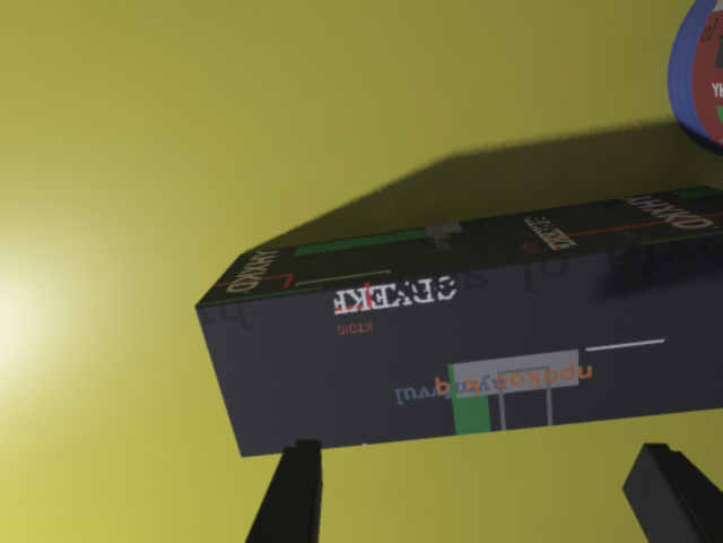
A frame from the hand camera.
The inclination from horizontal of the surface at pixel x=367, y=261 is 90°.
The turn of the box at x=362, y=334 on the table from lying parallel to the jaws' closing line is 10°.
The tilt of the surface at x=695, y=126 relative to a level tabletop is 90°.
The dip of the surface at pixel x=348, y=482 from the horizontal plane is 0°.
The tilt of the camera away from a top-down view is 21°.
